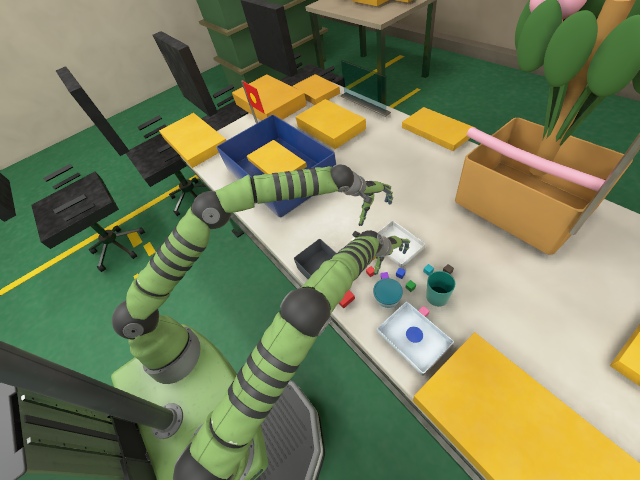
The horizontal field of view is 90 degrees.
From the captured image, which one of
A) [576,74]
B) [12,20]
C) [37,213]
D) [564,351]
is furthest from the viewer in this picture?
[12,20]

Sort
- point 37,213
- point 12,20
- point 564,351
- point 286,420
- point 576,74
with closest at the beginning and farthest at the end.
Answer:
point 576,74 → point 564,351 → point 286,420 → point 37,213 → point 12,20

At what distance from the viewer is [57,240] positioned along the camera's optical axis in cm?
215.1

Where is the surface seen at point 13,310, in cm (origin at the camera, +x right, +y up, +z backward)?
(-239.3, -55.0, -249.5)

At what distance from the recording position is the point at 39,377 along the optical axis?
0.545m

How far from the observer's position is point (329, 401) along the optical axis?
1742 mm

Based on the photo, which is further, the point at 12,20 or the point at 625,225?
the point at 12,20

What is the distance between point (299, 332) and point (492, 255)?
94.1 centimetres

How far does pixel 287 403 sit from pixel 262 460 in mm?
721

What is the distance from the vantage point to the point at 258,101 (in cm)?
171.6

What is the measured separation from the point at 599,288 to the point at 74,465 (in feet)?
5.041

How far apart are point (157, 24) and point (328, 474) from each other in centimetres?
507.3

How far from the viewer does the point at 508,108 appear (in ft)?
9.997

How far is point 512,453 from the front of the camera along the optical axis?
805mm

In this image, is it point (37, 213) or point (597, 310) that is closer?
point (597, 310)

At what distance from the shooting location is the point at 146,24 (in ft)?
13.089

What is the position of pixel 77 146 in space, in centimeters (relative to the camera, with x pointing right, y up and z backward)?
(-299.0, 115.3, -393.9)

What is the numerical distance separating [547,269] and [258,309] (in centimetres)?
163.2

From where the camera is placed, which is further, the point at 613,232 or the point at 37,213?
the point at 37,213

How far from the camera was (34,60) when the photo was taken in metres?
3.549

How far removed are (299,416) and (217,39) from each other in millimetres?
3974

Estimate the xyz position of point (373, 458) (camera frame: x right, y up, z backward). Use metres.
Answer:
(0.261, -1.065, -1.557)

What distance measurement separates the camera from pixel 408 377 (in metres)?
1.015
